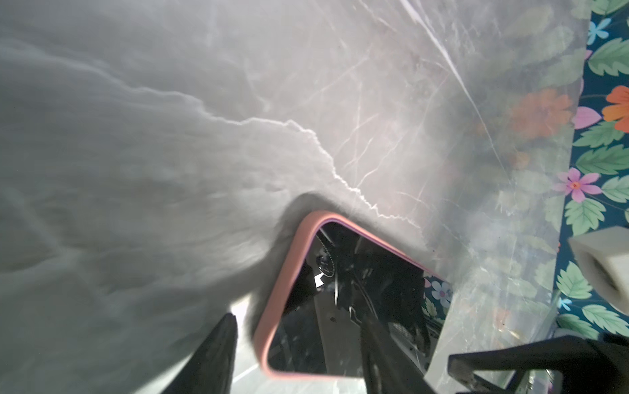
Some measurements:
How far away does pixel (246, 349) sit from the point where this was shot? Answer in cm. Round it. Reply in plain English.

Measured from the camera, pixel (246, 349) is 10 cm away.

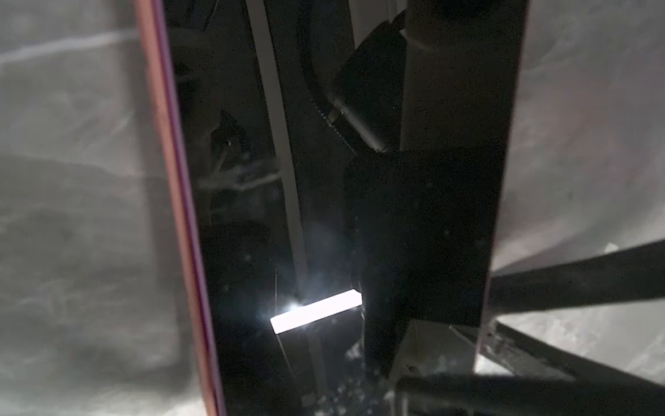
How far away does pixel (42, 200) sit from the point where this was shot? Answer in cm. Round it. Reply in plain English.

Measured from the camera, pixel (42, 200) is 7 cm away.

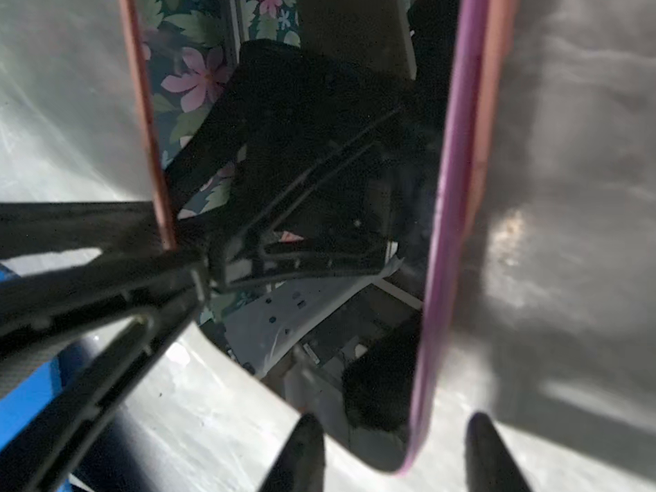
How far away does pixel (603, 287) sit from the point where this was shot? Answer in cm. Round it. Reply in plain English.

Measured from the camera, pixel (603, 287) is 8 cm away.

